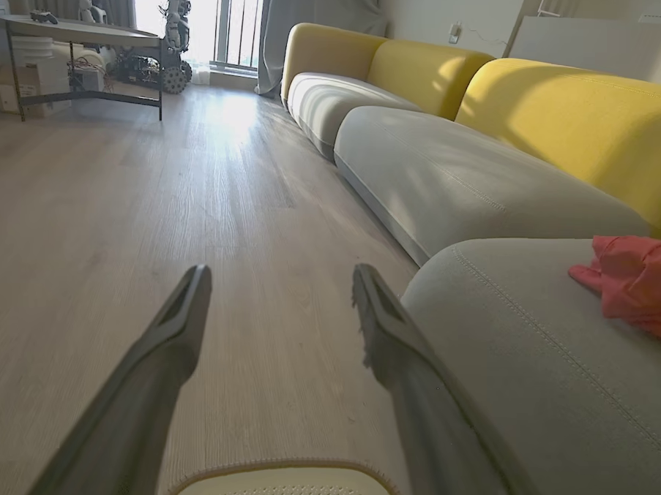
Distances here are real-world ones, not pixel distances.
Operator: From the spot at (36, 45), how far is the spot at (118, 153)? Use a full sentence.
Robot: The spot at (36, 45) and the spot at (118, 153) are 0.76m apart.
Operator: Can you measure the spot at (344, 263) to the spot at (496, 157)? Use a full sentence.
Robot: Going straight from the spot at (344, 263) to the spot at (496, 157) covers 0.57m.
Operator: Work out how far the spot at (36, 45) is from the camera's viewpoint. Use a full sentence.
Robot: Looking through the camera, the spot at (36, 45) is about 1.55m away.
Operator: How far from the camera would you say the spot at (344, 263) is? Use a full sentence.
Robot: Relative to the camera, the spot at (344, 263) sits at a depth of 1.11m.
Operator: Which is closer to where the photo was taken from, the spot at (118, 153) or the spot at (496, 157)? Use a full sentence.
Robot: Of the spot at (118, 153) and the spot at (496, 157), the one in front from the camera's view is the spot at (496, 157).
